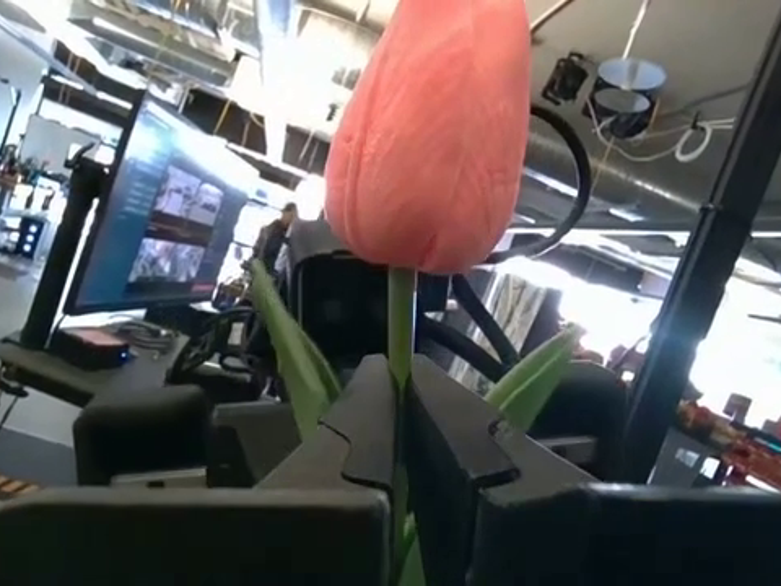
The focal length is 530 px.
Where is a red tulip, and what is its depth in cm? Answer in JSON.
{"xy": [431, 135], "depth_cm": 8.4}
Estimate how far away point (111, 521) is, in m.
0.035
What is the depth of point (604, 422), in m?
0.192
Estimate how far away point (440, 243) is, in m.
0.088
